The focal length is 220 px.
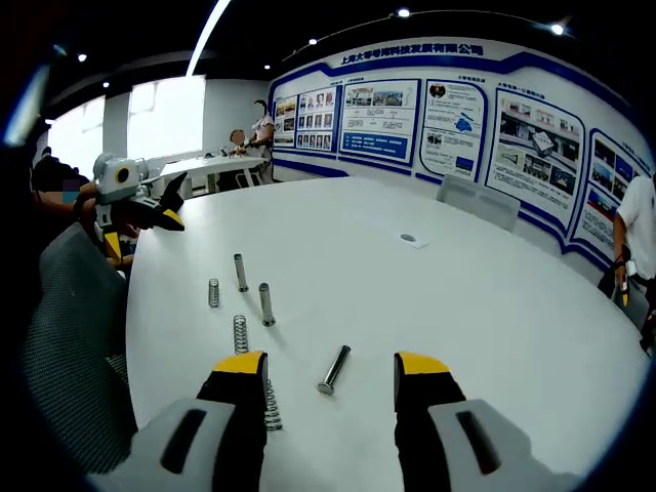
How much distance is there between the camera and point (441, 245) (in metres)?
0.496

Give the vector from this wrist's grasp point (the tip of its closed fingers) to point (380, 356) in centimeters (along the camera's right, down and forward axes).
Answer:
(5.1, 5.5, 9.5)

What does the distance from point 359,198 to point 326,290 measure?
56.0 cm

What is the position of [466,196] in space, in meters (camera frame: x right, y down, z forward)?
(0.639, -0.268, 0.857)

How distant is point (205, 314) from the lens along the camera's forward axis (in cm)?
24.5

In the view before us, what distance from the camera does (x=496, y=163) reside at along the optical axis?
140.7 centimetres

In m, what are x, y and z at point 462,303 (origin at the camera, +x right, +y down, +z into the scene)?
(0.216, 0.085, 0.304)

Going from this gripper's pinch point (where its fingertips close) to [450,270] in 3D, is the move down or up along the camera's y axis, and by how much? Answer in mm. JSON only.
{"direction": "up", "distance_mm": 26}

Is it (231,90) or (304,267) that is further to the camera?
(231,90)

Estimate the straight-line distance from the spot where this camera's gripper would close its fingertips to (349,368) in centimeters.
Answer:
10.0

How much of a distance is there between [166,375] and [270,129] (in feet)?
9.510

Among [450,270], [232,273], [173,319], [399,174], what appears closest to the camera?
[173,319]

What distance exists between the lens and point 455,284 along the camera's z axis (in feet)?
1.153

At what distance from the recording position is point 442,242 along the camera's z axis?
515 millimetres

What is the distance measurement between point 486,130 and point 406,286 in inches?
79.15

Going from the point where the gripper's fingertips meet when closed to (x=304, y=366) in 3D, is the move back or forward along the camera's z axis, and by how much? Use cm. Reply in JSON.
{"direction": "forward", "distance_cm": 7.7}

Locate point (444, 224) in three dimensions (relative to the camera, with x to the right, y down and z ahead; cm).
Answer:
(37.1, -9.2, 64.3)

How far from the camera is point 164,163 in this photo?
9.904 ft

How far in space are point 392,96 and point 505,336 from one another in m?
2.606

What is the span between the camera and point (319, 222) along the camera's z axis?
0.546 metres

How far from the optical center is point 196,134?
3242 millimetres

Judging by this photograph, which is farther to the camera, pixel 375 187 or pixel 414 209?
pixel 375 187

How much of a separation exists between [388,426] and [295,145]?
13.525 ft

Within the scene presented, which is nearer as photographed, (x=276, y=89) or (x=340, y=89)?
(x=340, y=89)

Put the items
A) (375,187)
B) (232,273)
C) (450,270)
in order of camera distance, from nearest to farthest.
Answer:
(232,273) < (450,270) < (375,187)

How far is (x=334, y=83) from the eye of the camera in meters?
2.471

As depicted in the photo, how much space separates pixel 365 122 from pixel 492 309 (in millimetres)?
2715
